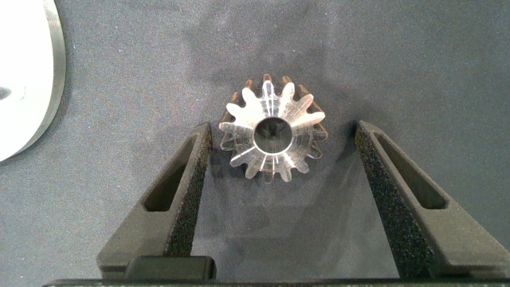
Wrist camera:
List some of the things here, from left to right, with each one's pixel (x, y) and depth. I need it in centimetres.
1. silver metal disc: [33, 50]; 10.3 cm
2. metal gear: [272, 129]; 11.2 cm

